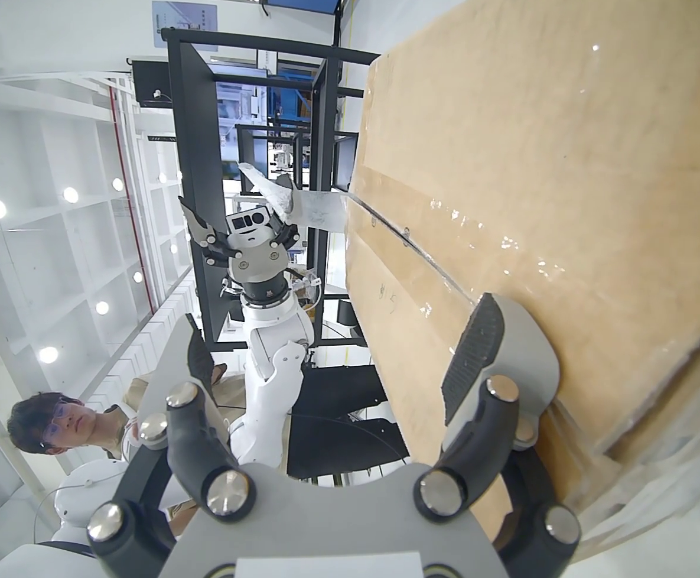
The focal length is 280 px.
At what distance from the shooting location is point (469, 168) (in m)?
0.12

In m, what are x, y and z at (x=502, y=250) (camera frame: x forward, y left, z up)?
(0.100, -0.054, 0.013)

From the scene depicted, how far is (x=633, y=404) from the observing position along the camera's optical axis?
0.06 meters

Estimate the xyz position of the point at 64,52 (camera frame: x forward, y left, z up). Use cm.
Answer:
(240.8, 282.7, 233.7)

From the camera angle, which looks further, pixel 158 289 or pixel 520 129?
pixel 158 289

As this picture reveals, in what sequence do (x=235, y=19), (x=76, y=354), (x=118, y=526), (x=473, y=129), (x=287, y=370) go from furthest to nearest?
1. (x=76, y=354)
2. (x=235, y=19)
3. (x=287, y=370)
4. (x=473, y=129)
5. (x=118, y=526)

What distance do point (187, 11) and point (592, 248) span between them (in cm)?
384.2

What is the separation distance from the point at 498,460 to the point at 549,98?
9.8 cm

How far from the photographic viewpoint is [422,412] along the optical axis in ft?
0.55

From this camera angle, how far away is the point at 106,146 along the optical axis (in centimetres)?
424.7

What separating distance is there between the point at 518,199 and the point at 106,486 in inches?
25.63

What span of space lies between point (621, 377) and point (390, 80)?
0.683 feet

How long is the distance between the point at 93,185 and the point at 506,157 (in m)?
5.93

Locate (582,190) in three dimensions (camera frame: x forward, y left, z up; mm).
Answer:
(71, -60, 25)

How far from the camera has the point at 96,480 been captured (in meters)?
0.43

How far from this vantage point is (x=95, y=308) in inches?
167.53

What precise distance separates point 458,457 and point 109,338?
237.98 inches

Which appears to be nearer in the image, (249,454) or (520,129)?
(520,129)

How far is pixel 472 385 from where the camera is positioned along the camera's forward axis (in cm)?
7.6

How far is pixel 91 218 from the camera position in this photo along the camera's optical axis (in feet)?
13.59

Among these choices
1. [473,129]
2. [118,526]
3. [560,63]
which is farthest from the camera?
[473,129]

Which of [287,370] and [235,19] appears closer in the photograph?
[287,370]

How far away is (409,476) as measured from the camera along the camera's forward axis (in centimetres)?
6.1
